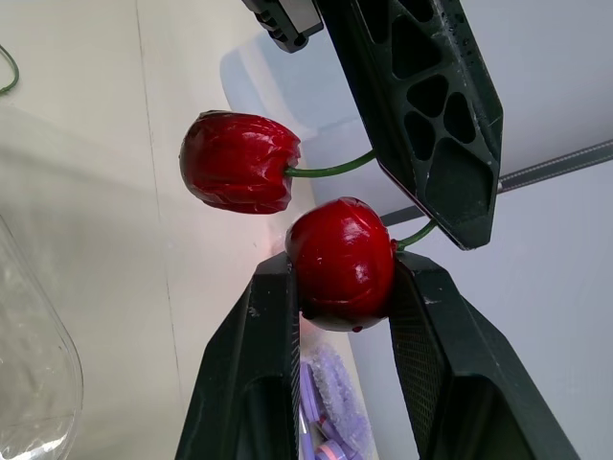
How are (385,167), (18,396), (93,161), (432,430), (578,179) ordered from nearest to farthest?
(432,430) < (385,167) < (18,396) < (93,161) < (578,179)

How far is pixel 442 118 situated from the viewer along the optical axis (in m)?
0.077

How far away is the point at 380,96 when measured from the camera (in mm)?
78

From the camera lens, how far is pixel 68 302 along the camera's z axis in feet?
0.733

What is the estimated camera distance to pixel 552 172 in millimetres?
646

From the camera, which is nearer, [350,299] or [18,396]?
[350,299]

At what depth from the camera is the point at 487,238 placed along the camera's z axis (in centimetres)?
8.5

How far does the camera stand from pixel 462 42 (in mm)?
78

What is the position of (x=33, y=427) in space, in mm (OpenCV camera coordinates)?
(-138, 100, 190)

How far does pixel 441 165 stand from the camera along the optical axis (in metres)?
0.081

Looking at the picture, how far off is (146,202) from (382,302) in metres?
0.269

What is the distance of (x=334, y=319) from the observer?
8.4cm

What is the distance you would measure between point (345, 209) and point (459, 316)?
33 mm

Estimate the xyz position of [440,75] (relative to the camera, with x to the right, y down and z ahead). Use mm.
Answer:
(27, -32, 76)

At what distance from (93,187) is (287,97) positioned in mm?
294

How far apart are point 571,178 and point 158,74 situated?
639 mm

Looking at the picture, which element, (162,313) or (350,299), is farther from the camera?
(162,313)
